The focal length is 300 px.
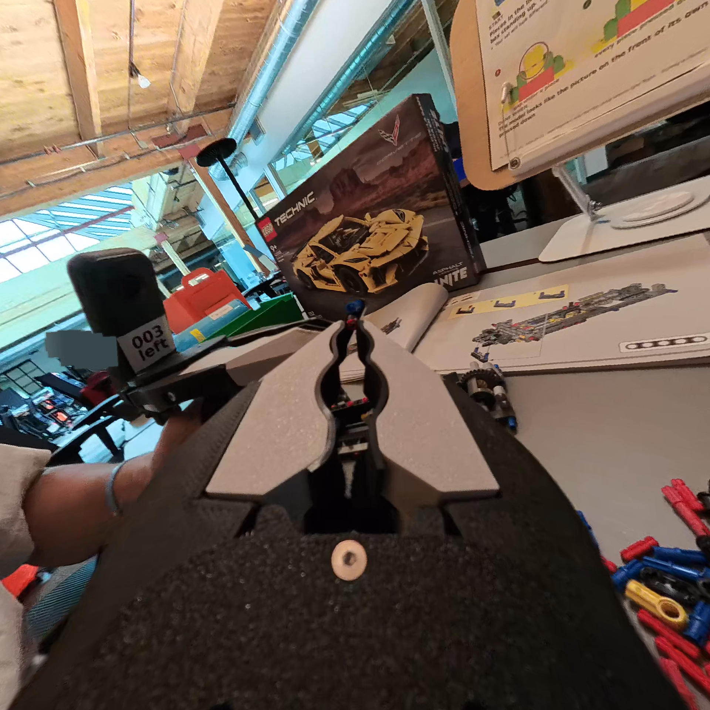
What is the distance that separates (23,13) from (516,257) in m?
4.43

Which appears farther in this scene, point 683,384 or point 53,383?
point 53,383

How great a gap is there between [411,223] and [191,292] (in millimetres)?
1274

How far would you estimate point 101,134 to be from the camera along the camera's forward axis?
159.00 inches

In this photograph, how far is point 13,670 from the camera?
20.4cm

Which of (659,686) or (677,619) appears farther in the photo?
(677,619)

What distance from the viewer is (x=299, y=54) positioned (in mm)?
3883

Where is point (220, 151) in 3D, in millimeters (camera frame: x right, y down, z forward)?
(-1218, -1853, 2707)

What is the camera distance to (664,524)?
0.437 ft

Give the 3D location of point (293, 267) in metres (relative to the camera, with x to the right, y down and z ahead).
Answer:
(-0.129, -0.185, 0.628)

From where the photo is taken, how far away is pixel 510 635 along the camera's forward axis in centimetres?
4.2

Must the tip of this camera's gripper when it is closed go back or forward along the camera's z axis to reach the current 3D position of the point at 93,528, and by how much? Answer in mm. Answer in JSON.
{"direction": "forward", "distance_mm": 129}

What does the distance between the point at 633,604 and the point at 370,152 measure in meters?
0.51

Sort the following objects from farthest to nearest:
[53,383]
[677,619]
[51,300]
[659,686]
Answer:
[51,300] → [53,383] → [677,619] → [659,686]

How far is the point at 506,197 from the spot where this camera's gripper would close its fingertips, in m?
2.14

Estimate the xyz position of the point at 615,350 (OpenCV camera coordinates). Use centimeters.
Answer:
(19.6, -0.3, 22.3)

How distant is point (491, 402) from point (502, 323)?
5.20 inches

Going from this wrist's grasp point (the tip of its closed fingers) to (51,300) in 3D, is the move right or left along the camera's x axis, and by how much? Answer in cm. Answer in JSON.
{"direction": "left", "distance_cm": 494.1}

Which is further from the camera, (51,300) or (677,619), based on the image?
(51,300)

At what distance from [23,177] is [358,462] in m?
5.74

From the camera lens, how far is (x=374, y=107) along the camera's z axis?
4.01 metres

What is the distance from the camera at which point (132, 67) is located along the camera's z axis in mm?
3456

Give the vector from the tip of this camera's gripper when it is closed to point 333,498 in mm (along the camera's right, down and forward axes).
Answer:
(-16, 128, 81)

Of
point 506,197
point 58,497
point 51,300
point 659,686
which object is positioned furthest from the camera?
point 51,300

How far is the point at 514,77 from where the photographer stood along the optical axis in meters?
0.34

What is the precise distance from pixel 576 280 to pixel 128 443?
873 mm

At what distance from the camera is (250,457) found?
0.234 ft
